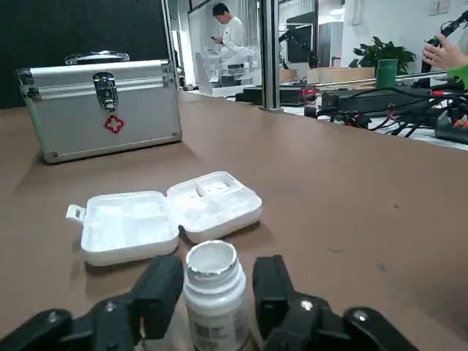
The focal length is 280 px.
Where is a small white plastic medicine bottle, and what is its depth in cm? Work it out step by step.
Location: (212, 310)
Endpoints: (186, 297), (246, 294)
Apparent span = sqrt((246 - 186)^2 + (297 - 294)^2) = 60 px
Physical span: about 3.0 cm
Depth = focal length * physical span / apparent span = 280 * 3.0 / 60 = 14.0 cm
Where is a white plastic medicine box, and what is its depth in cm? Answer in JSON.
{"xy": [167, 215], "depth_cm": 27.0}
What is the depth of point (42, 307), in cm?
19.0
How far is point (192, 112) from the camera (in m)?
0.929
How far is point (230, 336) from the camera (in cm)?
14.3
